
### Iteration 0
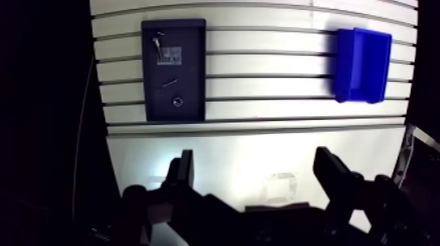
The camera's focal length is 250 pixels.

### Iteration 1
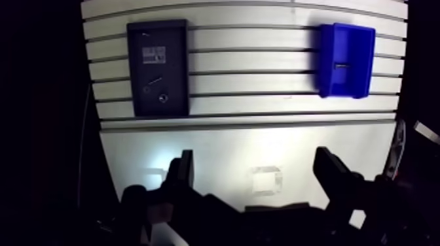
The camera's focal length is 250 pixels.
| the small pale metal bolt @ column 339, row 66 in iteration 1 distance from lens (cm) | 51.3 |
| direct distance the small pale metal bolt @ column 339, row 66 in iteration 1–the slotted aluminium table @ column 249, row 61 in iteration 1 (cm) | 21.6 |
